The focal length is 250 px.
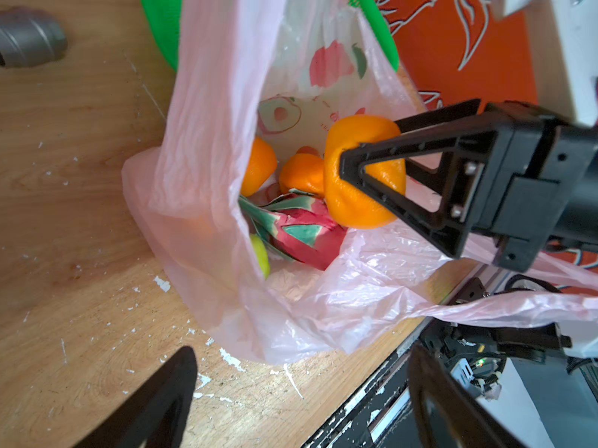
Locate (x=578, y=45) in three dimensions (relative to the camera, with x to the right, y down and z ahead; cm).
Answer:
(13.2, -7.9, 11.6)

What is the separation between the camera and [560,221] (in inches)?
4.82

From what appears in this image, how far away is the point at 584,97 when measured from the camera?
0.12m

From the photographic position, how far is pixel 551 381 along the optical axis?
536 millimetres

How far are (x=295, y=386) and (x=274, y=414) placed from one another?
0.04 metres

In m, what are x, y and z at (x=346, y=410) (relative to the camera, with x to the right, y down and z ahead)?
(0.063, 0.228, 0.336)

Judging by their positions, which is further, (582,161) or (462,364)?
(462,364)

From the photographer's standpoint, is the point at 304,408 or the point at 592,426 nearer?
the point at 304,408

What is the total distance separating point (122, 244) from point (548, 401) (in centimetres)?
79.8

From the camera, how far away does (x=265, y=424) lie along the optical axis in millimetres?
291

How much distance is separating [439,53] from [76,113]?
729 millimetres

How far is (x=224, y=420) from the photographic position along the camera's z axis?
0.899 feet

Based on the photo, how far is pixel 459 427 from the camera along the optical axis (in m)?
0.07

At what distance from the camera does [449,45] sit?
0.58m

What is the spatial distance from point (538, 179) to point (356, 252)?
17.0cm

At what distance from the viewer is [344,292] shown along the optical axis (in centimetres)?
23.4

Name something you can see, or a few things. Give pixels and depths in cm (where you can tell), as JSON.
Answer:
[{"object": "pink-and-green dragon fruit", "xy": [304, 233], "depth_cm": 28.9}, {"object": "plastic bag", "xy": [207, 155]}, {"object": "orange", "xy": [359, 202], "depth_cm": 18.5}]

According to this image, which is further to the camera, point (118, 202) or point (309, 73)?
point (118, 202)
